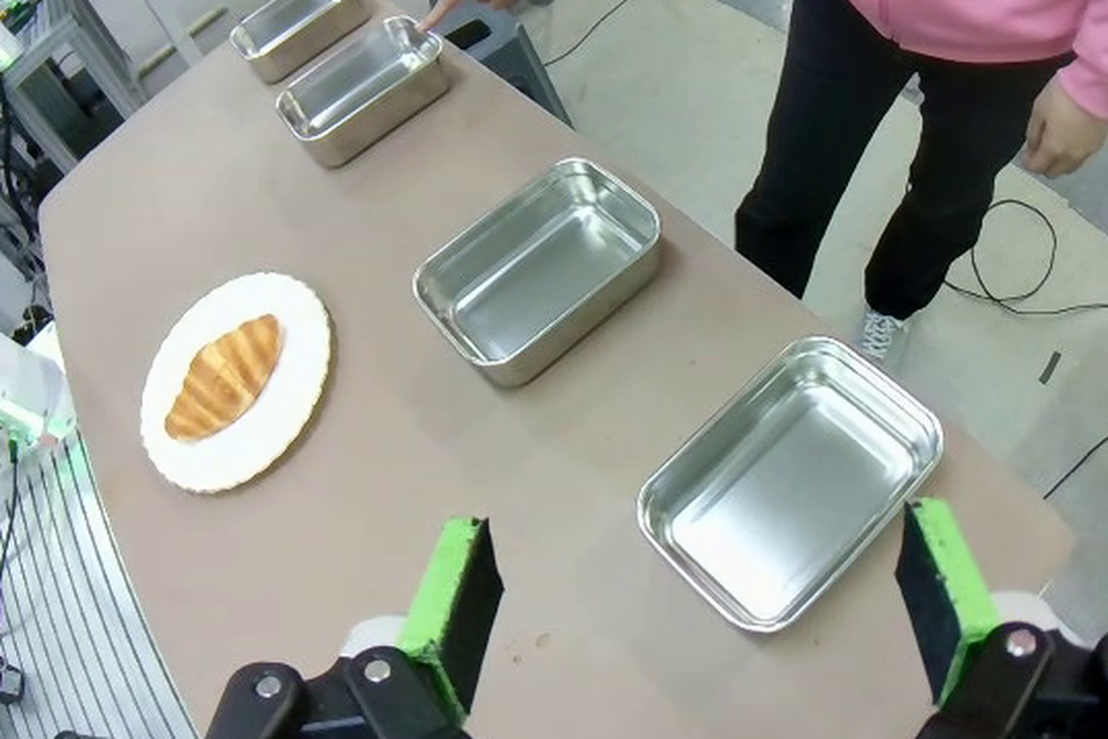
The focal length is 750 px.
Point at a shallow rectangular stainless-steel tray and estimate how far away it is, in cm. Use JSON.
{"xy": [793, 477], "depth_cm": 51.0}
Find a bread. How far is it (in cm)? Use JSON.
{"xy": [230, 370], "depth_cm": 57.2}
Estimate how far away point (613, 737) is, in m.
0.43
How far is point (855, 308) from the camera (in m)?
1.60
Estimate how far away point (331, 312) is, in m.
0.64
